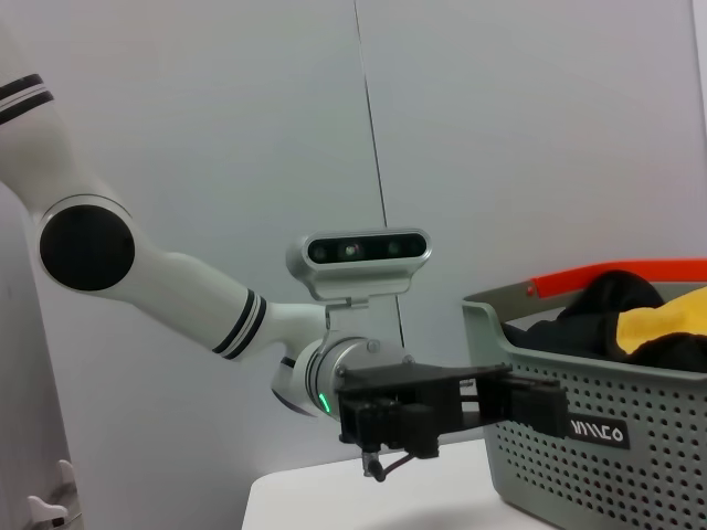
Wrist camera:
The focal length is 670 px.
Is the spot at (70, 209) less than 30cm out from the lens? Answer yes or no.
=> no
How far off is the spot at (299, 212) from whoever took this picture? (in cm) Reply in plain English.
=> Close to 78.1cm.
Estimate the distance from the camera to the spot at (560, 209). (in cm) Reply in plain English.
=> Approximately 83.3cm.
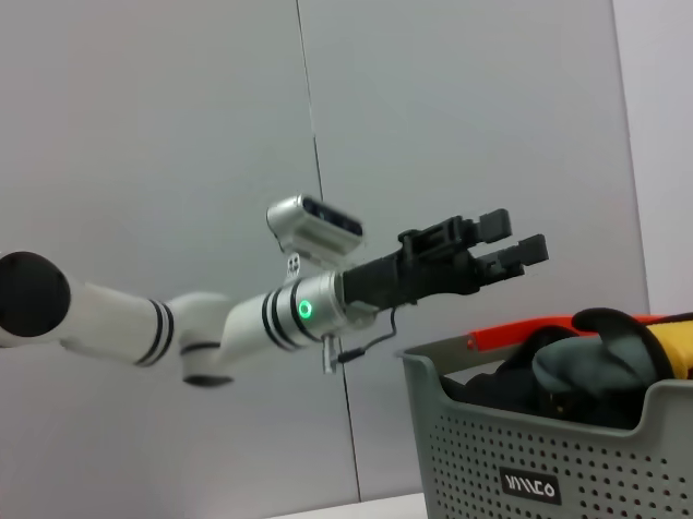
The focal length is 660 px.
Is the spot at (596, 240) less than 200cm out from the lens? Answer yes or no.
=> yes
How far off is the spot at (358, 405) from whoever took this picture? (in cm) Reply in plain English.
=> Close to 81.6cm.
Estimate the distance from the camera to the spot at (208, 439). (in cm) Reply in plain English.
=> Approximately 78.2cm.
